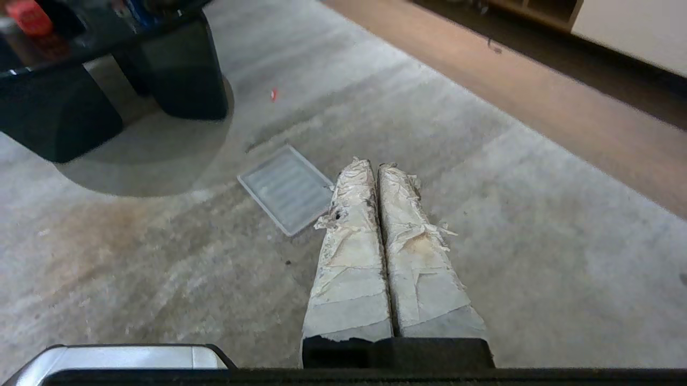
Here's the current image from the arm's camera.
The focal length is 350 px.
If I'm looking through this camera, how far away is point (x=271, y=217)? Approximately 87.9 cm.
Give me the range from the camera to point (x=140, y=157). Approximately 108.5 cm.
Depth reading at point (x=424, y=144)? Approximately 102.1 cm.
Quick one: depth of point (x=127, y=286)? Approximately 80.9 cm.
